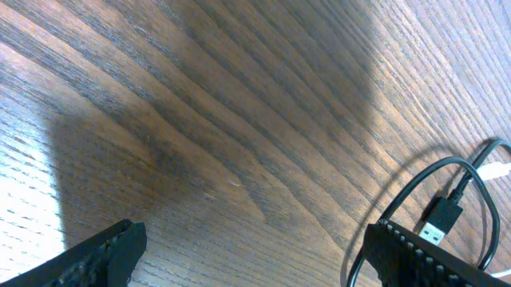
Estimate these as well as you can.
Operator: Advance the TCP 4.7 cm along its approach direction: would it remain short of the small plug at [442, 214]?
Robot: yes
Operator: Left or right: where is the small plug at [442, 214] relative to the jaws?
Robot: right
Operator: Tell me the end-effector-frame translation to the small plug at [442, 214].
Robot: right by 12.7 cm; down by 4.8 cm; forward by 6.5 cm
